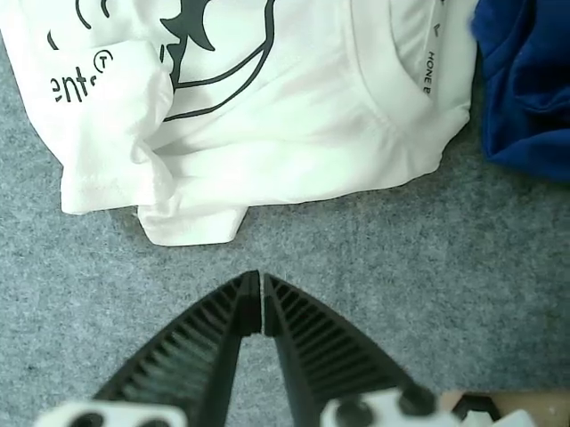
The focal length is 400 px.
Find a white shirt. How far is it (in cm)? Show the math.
Position in the image: (267, 116)
Edges: (31, 123), (466, 123)
Span in pixels = 466 - 31 = 435 px
Actual span ≈ 24.2 cm
Distance = focal length × actual span / span in pixels = 400 × 24.2 / 435 = 22.3 cm
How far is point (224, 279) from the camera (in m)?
0.236
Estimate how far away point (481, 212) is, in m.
0.199
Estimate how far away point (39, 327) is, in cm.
27.3
